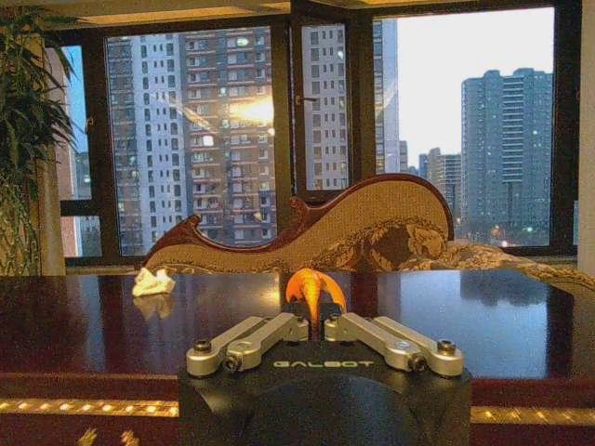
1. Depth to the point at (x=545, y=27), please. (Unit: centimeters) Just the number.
244.3
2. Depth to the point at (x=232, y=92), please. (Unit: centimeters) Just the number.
260.7
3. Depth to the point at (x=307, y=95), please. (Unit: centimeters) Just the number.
248.1
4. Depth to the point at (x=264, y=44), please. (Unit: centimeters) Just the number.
256.7
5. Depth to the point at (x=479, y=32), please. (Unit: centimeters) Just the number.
246.9
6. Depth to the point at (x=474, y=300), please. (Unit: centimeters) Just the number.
49.8
